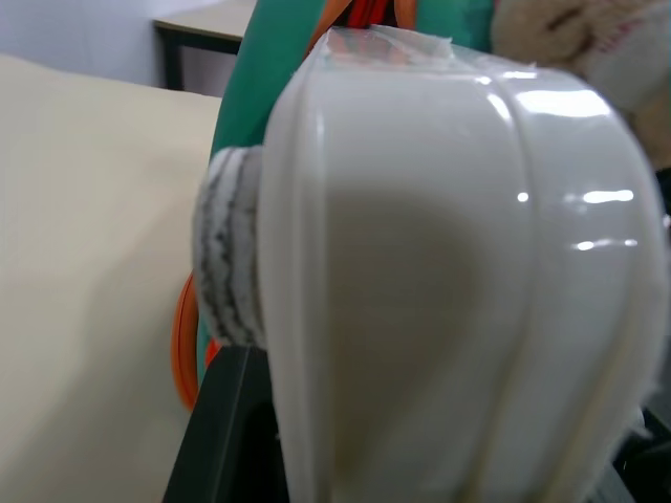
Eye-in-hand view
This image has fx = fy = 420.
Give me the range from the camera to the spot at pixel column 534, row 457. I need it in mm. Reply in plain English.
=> Approximately 60 millimetres.
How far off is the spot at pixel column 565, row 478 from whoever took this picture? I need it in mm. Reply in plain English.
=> Close to 61 millimetres.
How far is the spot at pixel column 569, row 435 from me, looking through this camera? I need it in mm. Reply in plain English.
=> 60 millimetres.
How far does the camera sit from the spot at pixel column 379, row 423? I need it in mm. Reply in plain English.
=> The depth is 63 millimetres.
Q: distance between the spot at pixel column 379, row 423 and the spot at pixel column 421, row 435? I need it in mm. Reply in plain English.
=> Around 7 millimetres, point to point.
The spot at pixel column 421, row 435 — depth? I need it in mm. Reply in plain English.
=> About 62 millimetres.
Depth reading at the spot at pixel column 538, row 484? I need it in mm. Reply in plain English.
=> Approximately 61 millimetres.
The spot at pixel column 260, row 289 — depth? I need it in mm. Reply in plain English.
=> The spot at pixel column 260, row 289 sits about 61 millimetres away.
